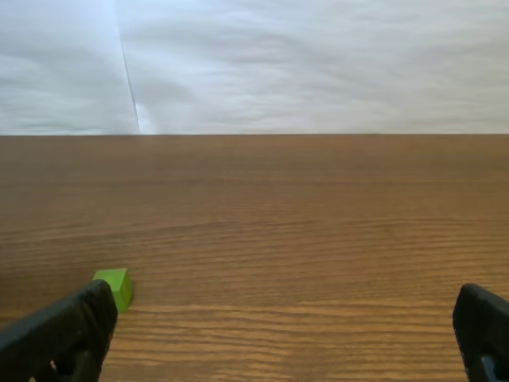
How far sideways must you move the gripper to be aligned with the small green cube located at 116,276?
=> 15 centimetres to the left
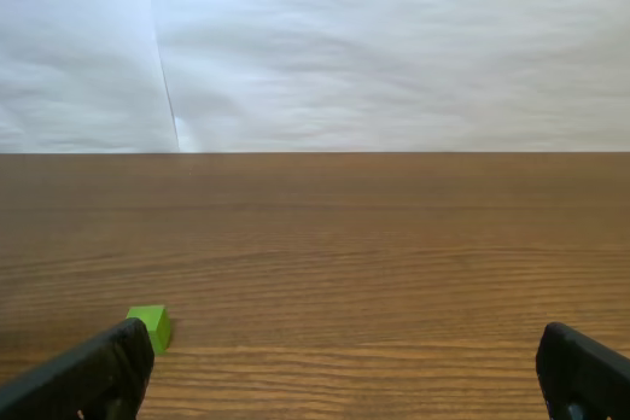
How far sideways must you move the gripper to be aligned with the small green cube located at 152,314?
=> 15 centimetres to the left
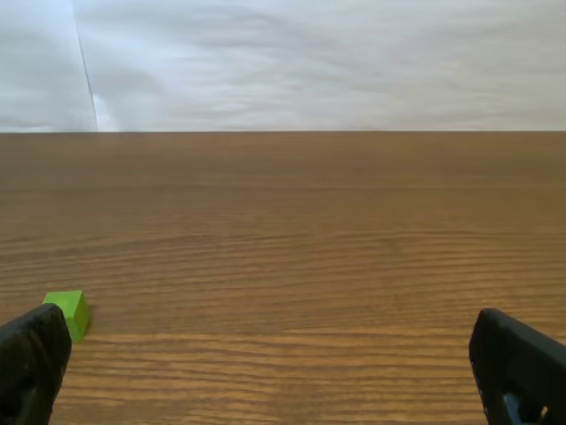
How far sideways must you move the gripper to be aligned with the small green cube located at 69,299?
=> 15 centimetres to the left
